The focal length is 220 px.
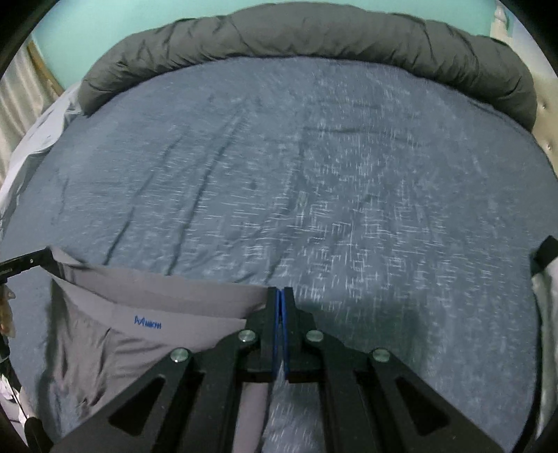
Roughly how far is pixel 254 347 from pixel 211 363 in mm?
19

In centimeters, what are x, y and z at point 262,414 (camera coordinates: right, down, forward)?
(-1.3, 14.7, 13.4)

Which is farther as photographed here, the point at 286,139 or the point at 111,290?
the point at 286,139

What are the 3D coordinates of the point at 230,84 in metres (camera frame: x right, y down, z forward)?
(-0.107, -0.347, 0.380)

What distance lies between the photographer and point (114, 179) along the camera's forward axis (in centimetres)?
28.4

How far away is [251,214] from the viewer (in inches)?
8.70

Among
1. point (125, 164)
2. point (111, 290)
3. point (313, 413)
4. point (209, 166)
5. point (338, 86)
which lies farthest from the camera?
point (338, 86)

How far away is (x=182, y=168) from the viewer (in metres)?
0.27

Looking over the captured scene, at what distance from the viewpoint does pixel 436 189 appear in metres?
0.21

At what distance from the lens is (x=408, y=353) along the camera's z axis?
0.477ft

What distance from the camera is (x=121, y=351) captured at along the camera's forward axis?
15.9 centimetres

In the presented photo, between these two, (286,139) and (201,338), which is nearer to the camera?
(201,338)

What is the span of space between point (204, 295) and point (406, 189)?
0.24 metres

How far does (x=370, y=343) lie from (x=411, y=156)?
9.52 inches

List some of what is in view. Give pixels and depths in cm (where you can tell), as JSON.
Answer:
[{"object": "rolled dark grey duvet", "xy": [314, 35]}, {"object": "garment", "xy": [140, 314], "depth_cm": 16.4}, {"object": "bed cover", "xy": [331, 174], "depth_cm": 23.4}]

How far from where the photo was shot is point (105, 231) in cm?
23.7

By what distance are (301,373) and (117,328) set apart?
0.672ft

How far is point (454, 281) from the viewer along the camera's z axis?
0.16 metres
